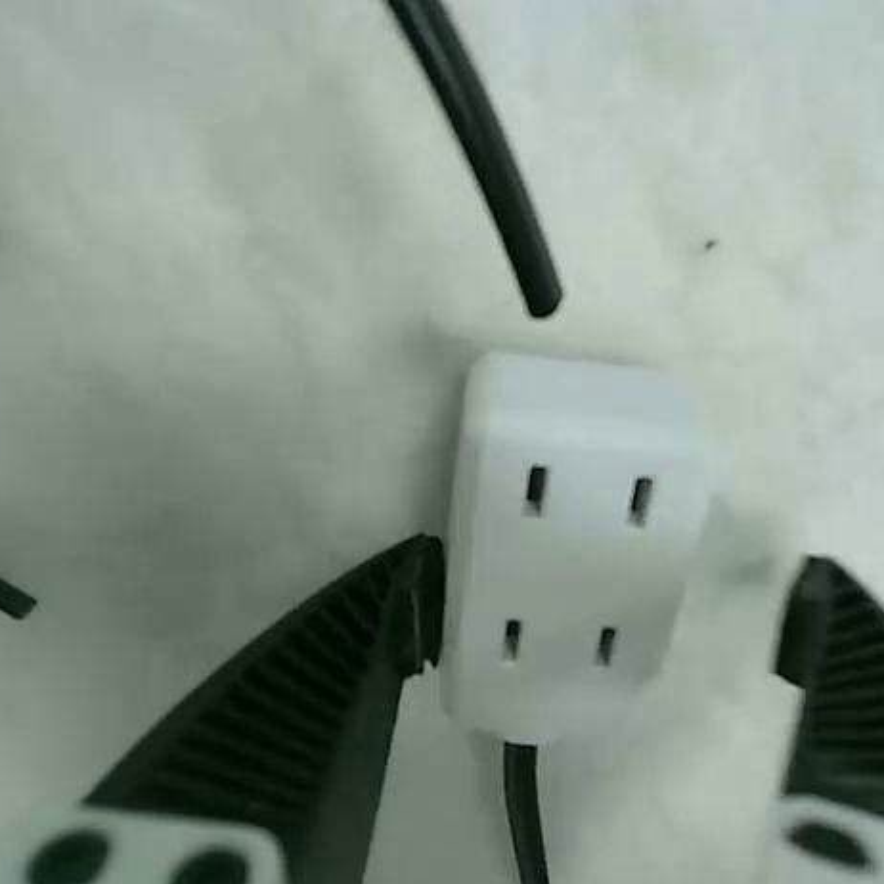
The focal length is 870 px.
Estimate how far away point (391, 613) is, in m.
0.115
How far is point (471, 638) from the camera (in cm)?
13.7
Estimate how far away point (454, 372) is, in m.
0.146
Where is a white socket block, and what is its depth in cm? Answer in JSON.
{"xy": [574, 548], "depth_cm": 13.0}
